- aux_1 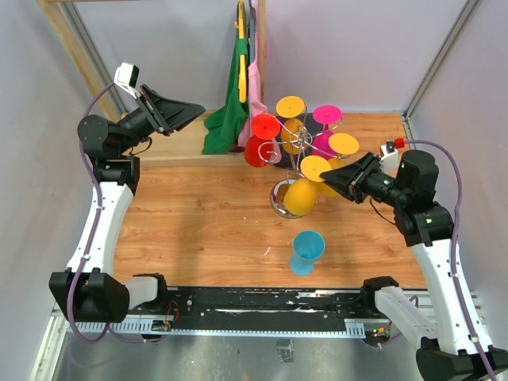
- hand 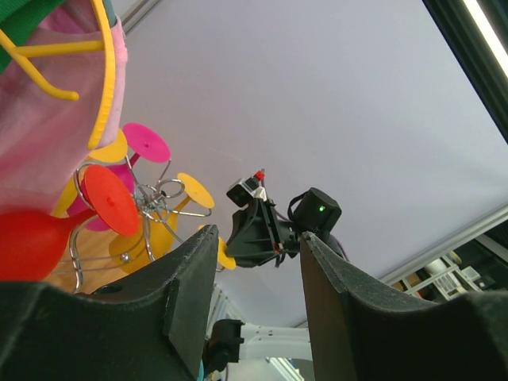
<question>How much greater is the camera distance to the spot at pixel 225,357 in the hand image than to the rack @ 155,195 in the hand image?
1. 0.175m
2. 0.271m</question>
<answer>2. 0.271m</answer>
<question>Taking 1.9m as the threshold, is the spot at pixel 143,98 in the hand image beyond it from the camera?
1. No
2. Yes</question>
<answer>1. No</answer>
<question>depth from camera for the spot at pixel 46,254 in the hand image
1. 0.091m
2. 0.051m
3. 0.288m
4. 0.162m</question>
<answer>3. 0.288m</answer>
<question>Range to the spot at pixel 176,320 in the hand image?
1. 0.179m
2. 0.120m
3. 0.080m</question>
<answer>3. 0.080m</answer>
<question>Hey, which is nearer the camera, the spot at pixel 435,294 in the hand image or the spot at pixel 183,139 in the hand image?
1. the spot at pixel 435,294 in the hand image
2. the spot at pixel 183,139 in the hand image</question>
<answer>2. the spot at pixel 183,139 in the hand image</answer>
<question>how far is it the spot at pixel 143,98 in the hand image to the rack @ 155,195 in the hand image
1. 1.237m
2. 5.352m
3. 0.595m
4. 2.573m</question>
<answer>3. 0.595m</answer>
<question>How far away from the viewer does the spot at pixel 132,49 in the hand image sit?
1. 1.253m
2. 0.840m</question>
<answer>2. 0.840m</answer>
